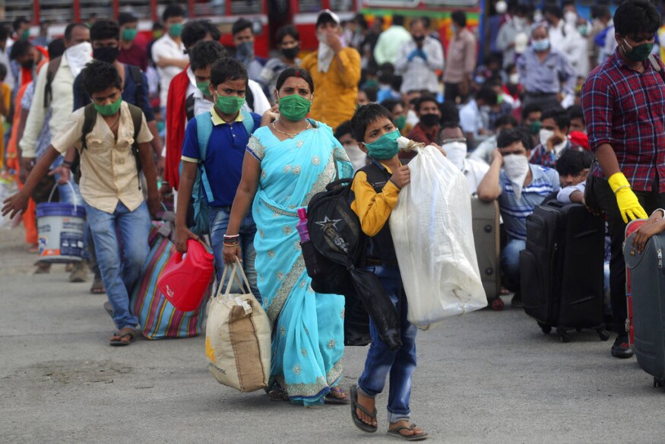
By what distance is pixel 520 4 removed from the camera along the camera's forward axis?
35.7 metres

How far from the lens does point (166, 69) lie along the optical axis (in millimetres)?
21222

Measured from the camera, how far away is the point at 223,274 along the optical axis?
1005cm

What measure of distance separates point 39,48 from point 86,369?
11.2 meters

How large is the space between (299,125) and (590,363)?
7.60 ft

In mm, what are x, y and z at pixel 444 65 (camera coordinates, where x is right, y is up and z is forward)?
(1886, 2650, 32448)

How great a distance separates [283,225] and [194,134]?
1.50 meters

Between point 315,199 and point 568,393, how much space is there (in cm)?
208

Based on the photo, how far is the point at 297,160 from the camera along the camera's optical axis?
9.76m

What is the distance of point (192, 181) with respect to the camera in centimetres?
1105

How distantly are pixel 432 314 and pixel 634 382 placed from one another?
2.63m

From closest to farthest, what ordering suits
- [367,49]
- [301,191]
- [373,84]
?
1. [301,191]
2. [373,84]
3. [367,49]

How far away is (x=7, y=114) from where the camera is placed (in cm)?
2662

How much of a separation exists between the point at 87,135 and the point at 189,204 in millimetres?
1713

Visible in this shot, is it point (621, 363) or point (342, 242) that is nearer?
point (342, 242)

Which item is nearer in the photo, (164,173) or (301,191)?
(301,191)

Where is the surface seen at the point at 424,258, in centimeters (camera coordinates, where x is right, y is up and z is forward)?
(37, -15, 782)

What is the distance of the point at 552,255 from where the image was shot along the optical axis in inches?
474

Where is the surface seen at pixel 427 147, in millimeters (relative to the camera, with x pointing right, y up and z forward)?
(400, 312, 8085)

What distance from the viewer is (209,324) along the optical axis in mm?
9782

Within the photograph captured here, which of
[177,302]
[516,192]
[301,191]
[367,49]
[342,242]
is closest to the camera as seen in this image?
[342,242]

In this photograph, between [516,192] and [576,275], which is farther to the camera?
[516,192]

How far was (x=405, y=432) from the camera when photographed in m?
8.39
